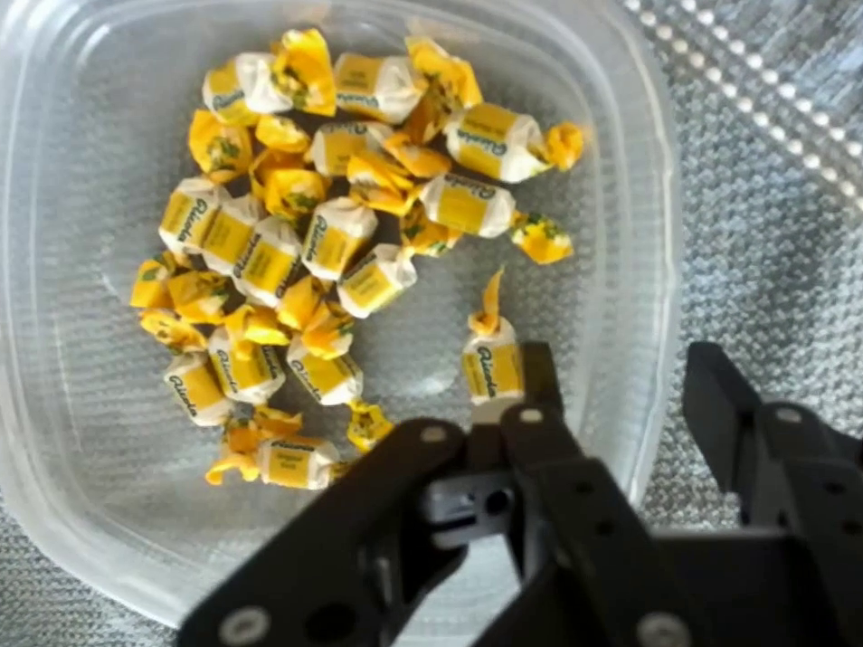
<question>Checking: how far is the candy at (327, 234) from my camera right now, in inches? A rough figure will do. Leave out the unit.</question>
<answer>7</answer>
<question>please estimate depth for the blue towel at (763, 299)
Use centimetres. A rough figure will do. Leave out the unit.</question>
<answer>18</answer>
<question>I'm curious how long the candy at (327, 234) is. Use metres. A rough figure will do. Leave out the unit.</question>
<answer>0.02</answer>
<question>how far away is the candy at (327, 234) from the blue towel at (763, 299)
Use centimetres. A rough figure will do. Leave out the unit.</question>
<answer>12</answer>
